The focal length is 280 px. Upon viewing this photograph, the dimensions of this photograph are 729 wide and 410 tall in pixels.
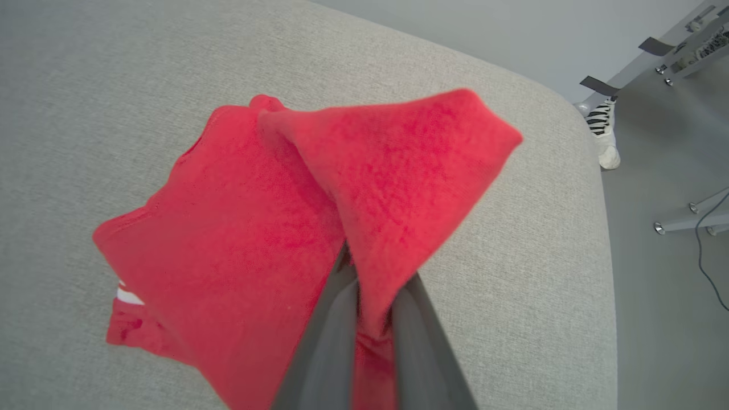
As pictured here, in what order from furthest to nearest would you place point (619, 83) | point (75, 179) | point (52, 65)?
point (619, 83) → point (52, 65) → point (75, 179)

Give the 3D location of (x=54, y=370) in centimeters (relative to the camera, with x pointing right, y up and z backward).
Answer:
(-20.3, -11.0, -17.1)

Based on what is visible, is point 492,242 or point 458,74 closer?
point 492,242

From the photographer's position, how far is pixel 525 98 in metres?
0.342

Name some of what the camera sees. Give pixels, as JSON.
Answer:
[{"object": "shirt", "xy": [240, 228]}]

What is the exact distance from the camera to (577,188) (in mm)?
308

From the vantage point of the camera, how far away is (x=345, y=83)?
283mm

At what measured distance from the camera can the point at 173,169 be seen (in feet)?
0.680

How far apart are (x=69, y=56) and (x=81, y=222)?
16.4 centimetres

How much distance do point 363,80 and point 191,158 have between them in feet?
0.592

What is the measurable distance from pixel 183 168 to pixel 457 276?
0.755 feet

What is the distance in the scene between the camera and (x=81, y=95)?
0.225 metres

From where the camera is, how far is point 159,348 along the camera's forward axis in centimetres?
17.8

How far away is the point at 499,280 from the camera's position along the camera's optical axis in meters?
0.241

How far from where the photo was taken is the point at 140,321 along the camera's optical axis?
0.577 ft

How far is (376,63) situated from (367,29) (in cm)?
6.3

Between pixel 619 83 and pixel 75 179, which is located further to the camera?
pixel 619 83

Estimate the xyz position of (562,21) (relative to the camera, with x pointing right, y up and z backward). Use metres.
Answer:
(0.316, 0.289, -0.423)
